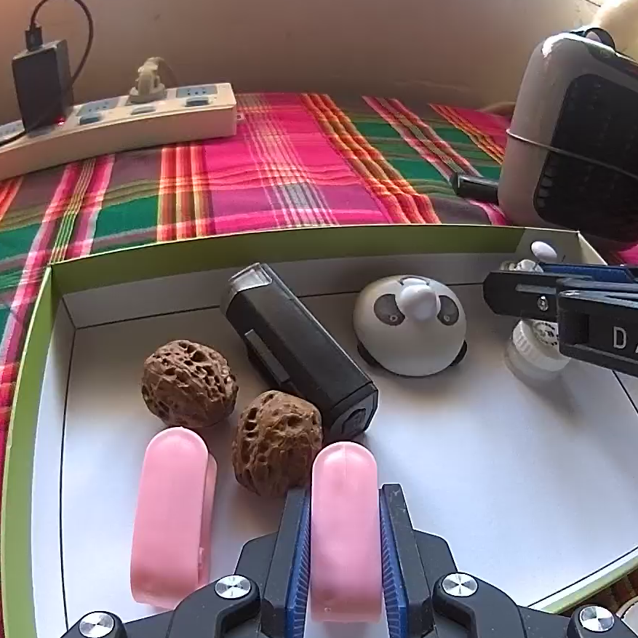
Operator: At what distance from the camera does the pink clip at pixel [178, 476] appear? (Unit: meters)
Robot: Roughly 0.107m.
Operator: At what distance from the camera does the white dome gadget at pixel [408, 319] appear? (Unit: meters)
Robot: Roughly 0.159m.
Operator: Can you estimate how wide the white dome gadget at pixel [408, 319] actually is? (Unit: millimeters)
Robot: It measures about 43mm.
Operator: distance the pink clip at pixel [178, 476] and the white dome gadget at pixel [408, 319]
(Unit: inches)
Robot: 3.8in
